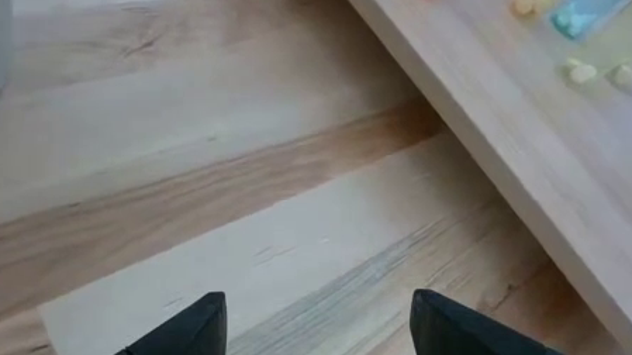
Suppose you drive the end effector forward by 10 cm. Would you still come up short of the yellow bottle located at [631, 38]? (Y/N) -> Y
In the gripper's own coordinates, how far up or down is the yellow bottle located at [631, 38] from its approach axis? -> up: 7.3 cm
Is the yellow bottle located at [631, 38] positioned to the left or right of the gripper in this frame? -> right
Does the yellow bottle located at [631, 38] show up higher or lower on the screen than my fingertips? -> higher
